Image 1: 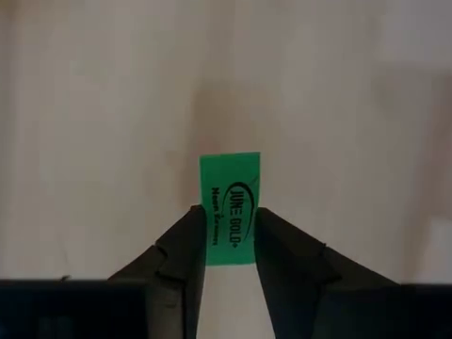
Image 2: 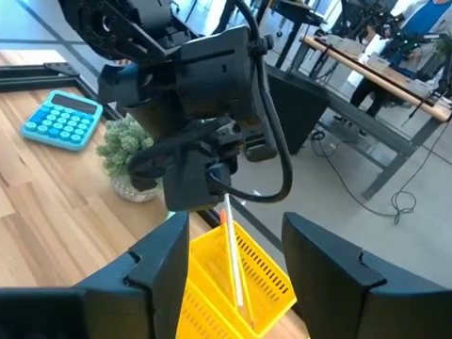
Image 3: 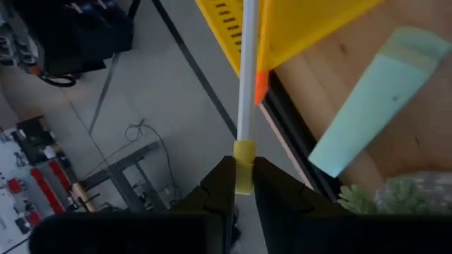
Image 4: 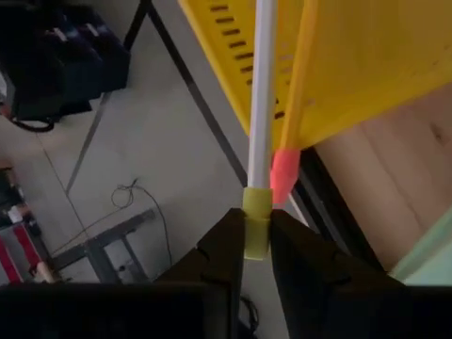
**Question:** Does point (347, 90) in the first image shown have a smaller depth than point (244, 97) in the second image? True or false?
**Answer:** true

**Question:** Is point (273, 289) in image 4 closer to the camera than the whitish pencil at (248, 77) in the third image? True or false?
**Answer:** false

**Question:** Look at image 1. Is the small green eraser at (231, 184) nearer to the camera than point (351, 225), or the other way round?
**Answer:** small green eraser at (231, 184)

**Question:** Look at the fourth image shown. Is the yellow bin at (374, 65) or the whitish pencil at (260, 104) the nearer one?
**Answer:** whitish pencil

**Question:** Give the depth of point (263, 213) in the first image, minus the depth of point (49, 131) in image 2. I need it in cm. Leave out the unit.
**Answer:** -43.4

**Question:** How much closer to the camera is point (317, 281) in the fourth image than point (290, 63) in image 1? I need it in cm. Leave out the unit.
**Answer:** 10.7

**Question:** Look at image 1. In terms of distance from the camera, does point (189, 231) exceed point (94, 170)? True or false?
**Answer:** false

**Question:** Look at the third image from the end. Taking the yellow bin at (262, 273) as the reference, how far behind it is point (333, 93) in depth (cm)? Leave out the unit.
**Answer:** 207.2

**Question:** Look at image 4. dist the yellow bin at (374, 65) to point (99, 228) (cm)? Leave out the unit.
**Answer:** 387.2

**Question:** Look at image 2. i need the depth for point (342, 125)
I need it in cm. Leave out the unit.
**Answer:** 285.3

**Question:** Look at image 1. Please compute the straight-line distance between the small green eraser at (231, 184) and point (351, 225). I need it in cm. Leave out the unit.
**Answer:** 11.0

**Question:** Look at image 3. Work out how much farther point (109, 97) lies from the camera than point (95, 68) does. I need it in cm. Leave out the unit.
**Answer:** 82.3

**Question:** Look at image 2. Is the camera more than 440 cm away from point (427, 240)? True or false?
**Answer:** false

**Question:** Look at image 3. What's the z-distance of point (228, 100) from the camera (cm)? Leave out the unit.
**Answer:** 146.2

